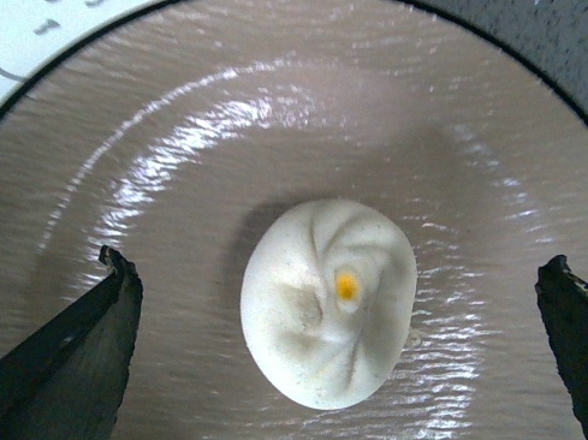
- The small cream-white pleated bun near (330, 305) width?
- 1.9 inches.
